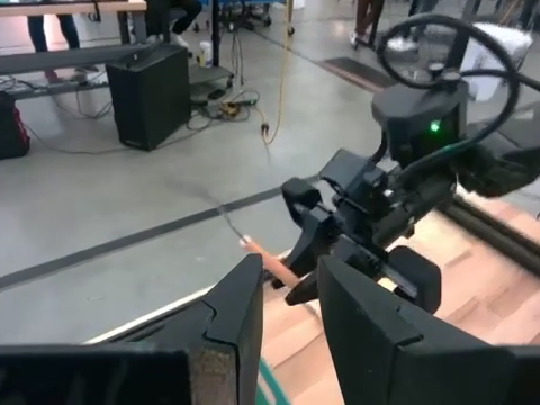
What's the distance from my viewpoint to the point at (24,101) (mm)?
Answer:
2923
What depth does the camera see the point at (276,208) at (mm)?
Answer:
2147
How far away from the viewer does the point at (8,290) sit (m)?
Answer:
1.549
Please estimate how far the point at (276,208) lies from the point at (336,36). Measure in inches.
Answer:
156.8
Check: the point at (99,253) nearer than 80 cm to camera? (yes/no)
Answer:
no
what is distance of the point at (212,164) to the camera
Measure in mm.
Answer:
2473
